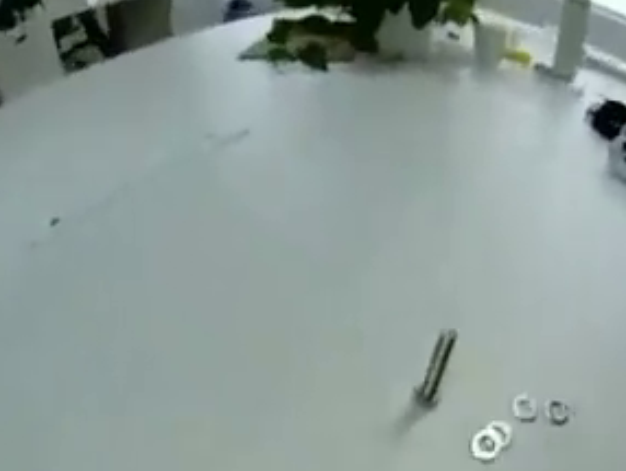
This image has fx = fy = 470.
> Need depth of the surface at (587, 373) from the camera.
Close to 28.6 centimeters.
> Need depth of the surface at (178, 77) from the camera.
Close to 76.7 centimeters.
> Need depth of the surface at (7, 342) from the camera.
Close to 29.9 centimeters.
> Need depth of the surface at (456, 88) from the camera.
Close to 73.8 centimeters.
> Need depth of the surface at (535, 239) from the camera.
Close to 40.8 centimeters.
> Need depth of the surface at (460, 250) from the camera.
Close to 38.7 centimeters.
